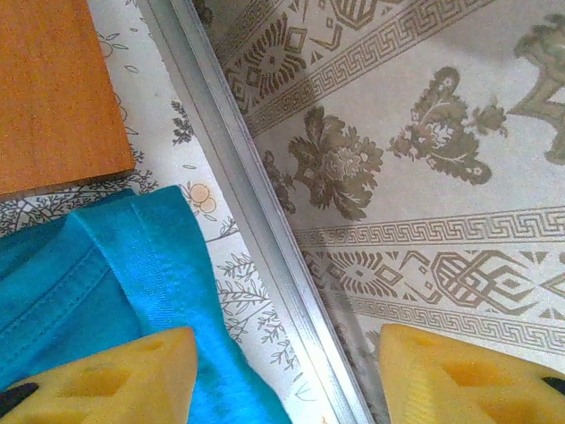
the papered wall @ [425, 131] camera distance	14.6 cm
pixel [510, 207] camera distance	13.1 cm
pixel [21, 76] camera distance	12.9 cm
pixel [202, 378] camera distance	14.9 cm
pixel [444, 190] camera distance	15.0 cm
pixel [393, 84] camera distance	14.8 cm
